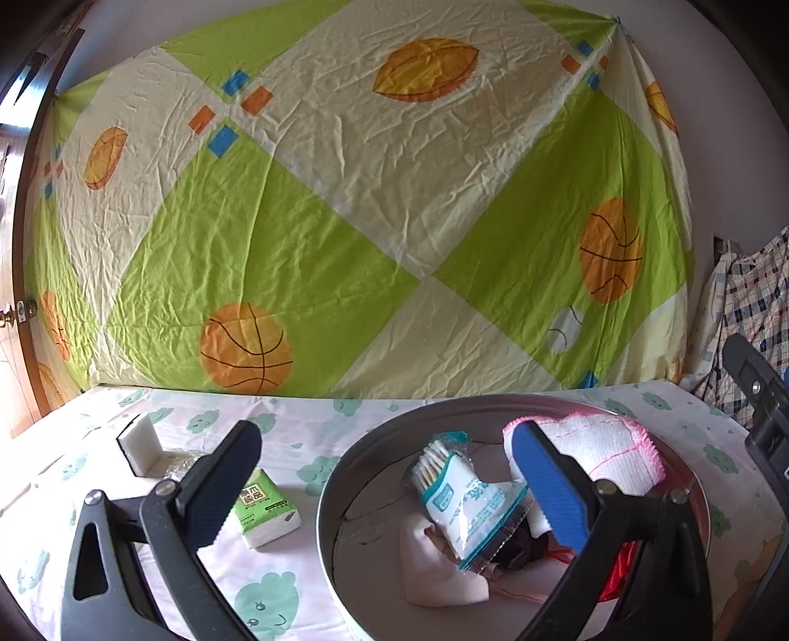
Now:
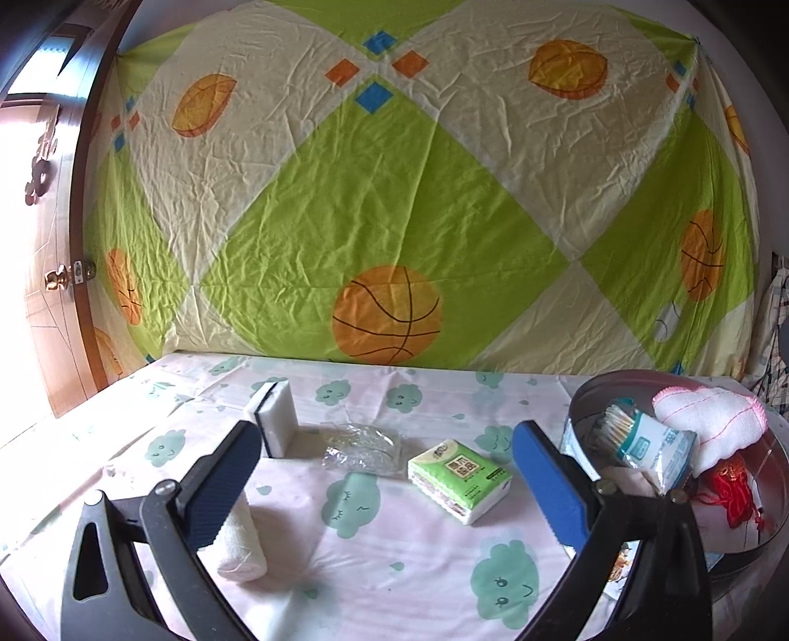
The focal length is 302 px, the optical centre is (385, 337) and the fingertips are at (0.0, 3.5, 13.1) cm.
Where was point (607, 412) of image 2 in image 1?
[425, 449]
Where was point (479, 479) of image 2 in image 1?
[258, 508]
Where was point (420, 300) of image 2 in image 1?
[267, 333]
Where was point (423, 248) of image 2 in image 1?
[262, 284]
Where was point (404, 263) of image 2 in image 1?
[247, 299]
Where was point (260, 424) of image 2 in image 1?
[122, 448]
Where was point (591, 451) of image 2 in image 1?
[407, 490]
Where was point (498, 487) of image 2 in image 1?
[277, 518]
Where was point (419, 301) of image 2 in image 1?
[265, 334]
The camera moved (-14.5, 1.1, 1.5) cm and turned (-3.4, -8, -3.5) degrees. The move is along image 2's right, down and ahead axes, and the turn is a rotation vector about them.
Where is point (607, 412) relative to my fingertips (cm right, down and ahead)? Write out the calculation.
Match in image 1: (425, 449)
Lens distortion: too large to triangulate
Depth: about 21.5 cm
Right of the camera: about 20.3 cm
Down from the camera: about 6.9 cm
Offset = (right, down, depth) - fingertips = (20.3, 6.9, 21.5) - (0.0, 3.5, 13.1) = (20.3, 3.4, 8.4) cm
Would the fingertips close on that exact spot? no
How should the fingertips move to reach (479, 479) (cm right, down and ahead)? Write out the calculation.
Match in image 1: (258, 508)
Lens distortion: too large to triangulate
Depth: about 19.3 cm
Right of the camera: about 6.8 cm
Down from the camera: about 10.3 cm
Offset = (right, down, depth) - fingertips = (6.8, 10.3, 19.3) - (0.0, 3.5, 13.1) = (6.8, 6.8, 6.2) cm
Would the fingertips close on that exact spot? no
